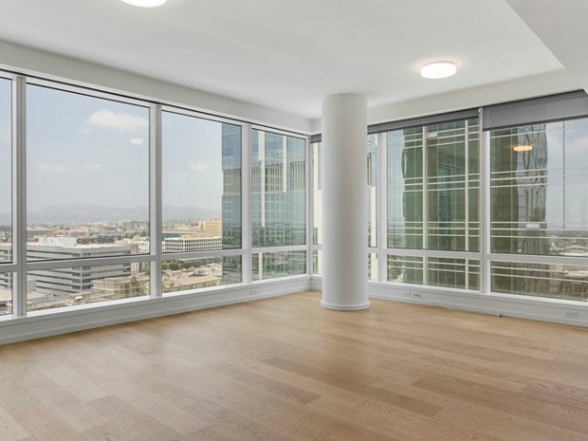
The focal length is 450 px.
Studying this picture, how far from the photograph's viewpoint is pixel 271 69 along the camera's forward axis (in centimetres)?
498

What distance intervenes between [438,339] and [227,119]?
13.4 feet

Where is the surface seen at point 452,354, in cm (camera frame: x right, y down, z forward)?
(141, 118, 404)

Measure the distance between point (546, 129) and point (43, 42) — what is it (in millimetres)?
5596

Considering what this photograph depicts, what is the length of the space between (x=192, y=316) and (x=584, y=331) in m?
4.42

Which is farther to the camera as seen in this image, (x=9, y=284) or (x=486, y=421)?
(x=9, y=284)

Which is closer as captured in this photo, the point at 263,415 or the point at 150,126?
the point at 263,415

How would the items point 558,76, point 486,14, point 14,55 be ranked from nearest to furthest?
1. point 486,14
2. point 14,55
3. point 558,76

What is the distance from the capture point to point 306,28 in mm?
3868

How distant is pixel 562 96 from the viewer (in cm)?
520

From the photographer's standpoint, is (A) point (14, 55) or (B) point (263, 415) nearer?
(B) point (263, 415)

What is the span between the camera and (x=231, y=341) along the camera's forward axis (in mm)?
4413

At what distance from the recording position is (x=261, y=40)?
4.13 metres

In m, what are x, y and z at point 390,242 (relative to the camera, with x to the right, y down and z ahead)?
(1.46, 0.33, 6.88)

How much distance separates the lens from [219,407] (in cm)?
290

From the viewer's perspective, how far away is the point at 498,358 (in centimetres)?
394

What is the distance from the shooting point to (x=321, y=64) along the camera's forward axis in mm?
4780

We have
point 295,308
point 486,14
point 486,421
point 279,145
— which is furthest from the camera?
point 279,145

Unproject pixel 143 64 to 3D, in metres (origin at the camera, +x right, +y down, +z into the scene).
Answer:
(-1.61, -1.68, 4.80)

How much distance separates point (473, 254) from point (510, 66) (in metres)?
2.39

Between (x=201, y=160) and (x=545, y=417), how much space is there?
493 centimetres

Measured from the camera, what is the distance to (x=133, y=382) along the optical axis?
3314 millimetres

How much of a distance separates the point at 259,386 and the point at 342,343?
1328 mm
